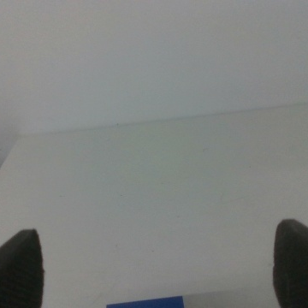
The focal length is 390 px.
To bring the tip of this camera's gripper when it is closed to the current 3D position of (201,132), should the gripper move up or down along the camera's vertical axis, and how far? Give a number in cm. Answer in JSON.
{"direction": "up", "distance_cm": 6.3}

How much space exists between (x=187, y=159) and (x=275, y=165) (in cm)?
11.6

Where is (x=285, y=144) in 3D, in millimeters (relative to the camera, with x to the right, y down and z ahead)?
(180, -14, 534)

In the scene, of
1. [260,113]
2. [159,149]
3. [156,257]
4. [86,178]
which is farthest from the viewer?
[260,113]

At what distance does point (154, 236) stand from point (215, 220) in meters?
0.067

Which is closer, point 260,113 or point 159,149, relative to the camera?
point 159,149

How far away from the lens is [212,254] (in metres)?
0.361

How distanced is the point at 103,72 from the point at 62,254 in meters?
0.319

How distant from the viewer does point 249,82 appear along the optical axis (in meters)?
0.620

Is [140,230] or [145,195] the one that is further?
[145,195]

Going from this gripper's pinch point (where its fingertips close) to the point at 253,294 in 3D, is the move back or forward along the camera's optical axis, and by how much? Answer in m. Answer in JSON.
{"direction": "forward", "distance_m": 0.196}

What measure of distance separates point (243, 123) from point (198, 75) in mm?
103

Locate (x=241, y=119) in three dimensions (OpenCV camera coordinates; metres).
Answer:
(0.141, -0.056, 0.625)

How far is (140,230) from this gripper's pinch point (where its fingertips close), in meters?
0.291

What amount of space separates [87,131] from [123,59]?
0.139 m

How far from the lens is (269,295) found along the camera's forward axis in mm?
312

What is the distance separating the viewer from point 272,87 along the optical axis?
2.053 ft

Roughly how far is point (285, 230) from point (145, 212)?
0.329 metres

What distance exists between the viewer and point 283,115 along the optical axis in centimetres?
62.0

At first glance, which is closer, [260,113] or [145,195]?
[145,195]

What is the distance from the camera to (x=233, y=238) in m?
0.376

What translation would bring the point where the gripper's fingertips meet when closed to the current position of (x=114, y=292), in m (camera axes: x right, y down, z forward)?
(-0.038, 0.090, 0.216)

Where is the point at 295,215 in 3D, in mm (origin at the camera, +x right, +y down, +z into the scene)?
(144, 63, 395)

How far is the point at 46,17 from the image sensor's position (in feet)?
1.863

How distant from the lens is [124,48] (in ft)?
1.939

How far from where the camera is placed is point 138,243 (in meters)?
0.387

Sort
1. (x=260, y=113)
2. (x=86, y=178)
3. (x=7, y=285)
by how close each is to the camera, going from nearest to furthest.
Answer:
(x=7, y=285), (x=86, y=178), (x=260, y=113)
